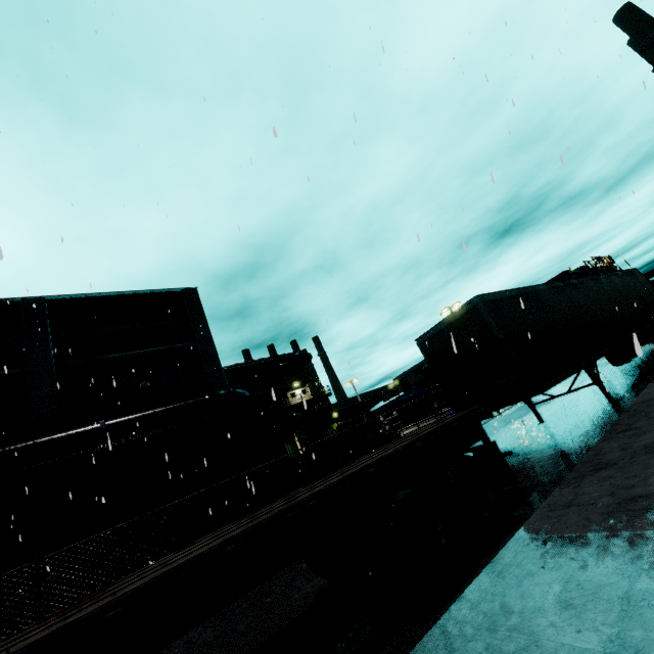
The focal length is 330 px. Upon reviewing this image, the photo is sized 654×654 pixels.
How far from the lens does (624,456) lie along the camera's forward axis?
4.10 meters

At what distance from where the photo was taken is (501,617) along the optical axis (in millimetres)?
2336

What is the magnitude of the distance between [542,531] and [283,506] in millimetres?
2874

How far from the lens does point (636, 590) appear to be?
2.04 meters

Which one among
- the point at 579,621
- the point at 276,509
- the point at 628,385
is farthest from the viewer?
the point at 628,385

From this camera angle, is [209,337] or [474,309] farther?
[209,337]

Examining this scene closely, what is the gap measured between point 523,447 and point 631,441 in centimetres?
510

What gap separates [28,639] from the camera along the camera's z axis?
2.84 m

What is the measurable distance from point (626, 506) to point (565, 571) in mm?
1067

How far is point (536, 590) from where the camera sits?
245 centimetres

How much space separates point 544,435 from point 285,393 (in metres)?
32.8

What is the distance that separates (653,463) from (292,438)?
2743 cm

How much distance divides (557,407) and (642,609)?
1326 cm

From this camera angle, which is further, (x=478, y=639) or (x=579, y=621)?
(x=478, y=639)

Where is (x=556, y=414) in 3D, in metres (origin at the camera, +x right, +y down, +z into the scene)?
(8.10, 3.09, 11.55)

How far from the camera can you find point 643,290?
52.1 feet

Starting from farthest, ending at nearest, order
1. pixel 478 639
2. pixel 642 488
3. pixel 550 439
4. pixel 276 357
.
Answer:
1. pixel 276 357
2. pixel 550 439
3. pixel 642 488
4. pixel 478 639

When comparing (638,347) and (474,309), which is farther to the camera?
(474,309)

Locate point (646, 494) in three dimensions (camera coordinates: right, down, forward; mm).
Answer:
(2975, 1557, 3047)

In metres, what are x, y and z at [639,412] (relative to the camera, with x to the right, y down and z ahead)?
(5.36, 1.47, 5.62)

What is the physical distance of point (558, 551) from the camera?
110 inches

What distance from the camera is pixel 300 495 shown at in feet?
14.9

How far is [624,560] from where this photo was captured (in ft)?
7.66
